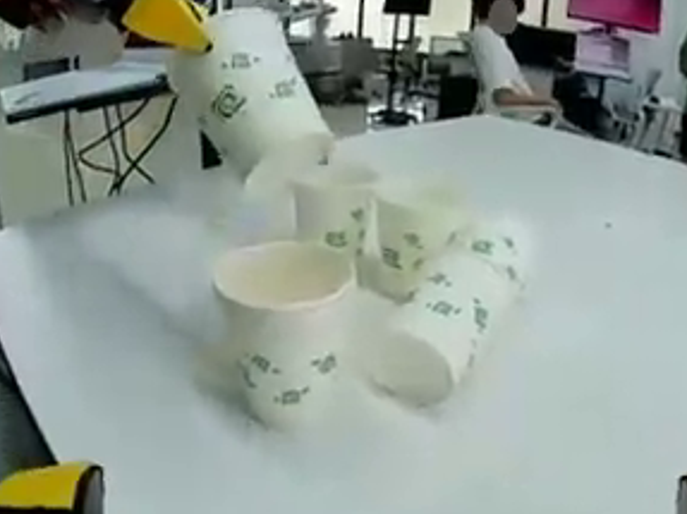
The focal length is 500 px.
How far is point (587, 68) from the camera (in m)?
2.91
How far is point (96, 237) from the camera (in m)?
0.47
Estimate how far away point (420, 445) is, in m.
0.26
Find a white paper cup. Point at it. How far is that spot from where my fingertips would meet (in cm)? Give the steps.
Where the fingertips would meet: at (429, 440), depth ≈ 12.8 cm
White paper cup: at (420, 216), depth ≈ 37.1 cm
Ahead = object depth − fingertip depth = 37.1 − 12.8 = 24.3 cm
Right of the fingertips ≈ 1.3 cm
Down from the fingertips ≈ -7.0 cm
Distance = √(ahead² + right² + down²) = √(24.3² + 1.3² + (-7.0)²) = 25.3 cm
